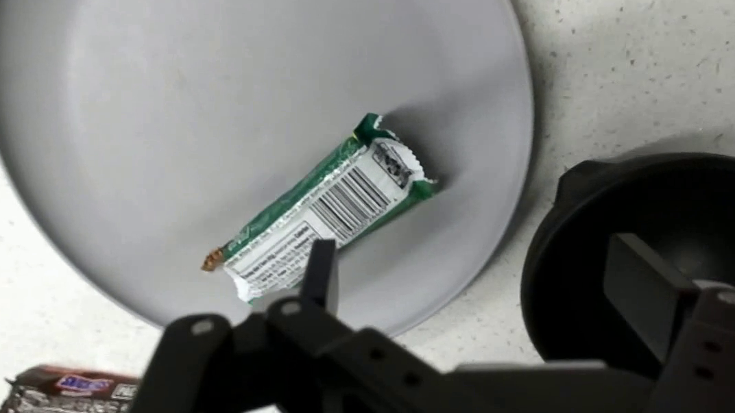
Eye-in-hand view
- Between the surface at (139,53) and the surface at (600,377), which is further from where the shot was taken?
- The surface at (139,53)
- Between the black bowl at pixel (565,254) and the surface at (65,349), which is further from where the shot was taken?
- The surface at (65,349)
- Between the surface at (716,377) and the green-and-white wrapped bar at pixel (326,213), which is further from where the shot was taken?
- The green-and-white wrapped bar at pixel (326,213)
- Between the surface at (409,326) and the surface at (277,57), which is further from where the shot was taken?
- The surface at (409,326)
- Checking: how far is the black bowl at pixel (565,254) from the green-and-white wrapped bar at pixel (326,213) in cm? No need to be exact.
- Approximately 11 cm
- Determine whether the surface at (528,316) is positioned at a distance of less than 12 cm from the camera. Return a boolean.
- False
